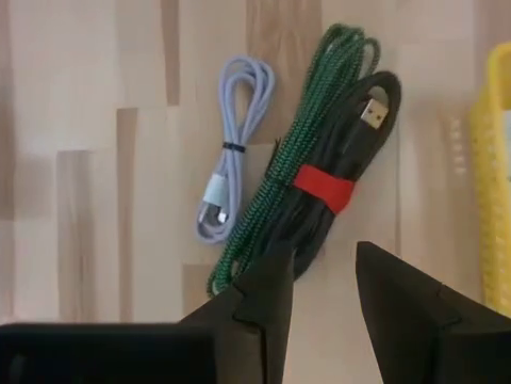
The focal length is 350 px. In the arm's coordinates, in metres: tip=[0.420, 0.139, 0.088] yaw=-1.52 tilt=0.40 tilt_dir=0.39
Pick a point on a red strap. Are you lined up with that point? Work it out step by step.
Red strap: at (323, 187)
Where the gripper would land: (334, 230)
Error right in the picture ≈ -0.006 m
Error up in the picture ≈ 0.024 m
Picture right, in the arm's axes = (cos(yaw), sin(yaw)) = (cos(-1.52), sin(-1.52)) = (0.051, -0.999)
Picture up, in the arm's axes = (-sin(yaw), cos(yaw)) = (0.999, 0.051)
Move = error right × picture right + error up × picture up = -0.006 × (0.051, -0.999) + 0.024 × (0.999, 0.051) = (0.024, 0.007) m
New position = tip + move = (0.420, 0.139) + (0.024, 0.007) = (0.444, 0.146) m
Distance to move = √(0.024² + 0.007²) = 0.025 m
Lined up (within 0.02 m)? 0.025 ≥ 0.02, so no
